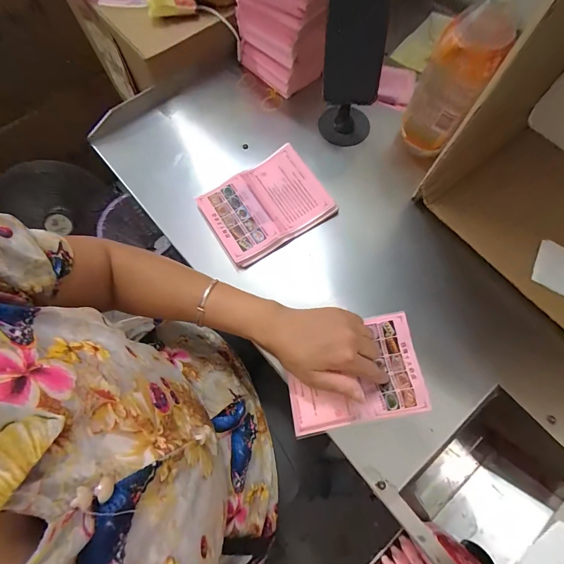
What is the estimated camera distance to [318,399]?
35.1 centimetres

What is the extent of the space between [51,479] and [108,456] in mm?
35

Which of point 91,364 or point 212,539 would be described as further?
point 212,539

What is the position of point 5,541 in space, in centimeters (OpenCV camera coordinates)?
(-12.5, 11.7, 13.7)

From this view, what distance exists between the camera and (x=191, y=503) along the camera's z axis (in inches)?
8.96

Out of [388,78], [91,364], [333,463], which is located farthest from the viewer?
[333,463]

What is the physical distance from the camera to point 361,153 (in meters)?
0.486

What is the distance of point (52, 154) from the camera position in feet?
2.726

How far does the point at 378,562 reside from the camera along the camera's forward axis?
394mm

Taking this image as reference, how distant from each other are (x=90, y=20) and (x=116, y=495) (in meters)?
0.743

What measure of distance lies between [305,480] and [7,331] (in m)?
0.972

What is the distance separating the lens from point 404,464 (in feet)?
1.129

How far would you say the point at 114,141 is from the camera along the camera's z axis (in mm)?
526

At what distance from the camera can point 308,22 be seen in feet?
1.340

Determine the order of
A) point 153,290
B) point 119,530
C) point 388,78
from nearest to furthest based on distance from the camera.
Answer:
1. point 119,530
2. point 153,290
3. point 388,78

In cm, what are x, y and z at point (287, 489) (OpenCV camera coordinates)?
(1.7, 63.5, 92.8)

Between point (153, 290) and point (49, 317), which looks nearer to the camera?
point (49, 317)

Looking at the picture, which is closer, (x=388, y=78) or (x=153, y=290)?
(x=153, y=290)

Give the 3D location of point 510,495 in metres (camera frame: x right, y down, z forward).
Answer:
(0.331, 0.310, 0.439)

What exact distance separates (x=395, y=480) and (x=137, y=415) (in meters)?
0.289

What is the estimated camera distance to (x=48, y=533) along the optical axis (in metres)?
0.144

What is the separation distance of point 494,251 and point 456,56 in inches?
9.93

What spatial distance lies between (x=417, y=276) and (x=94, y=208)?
3.339ft
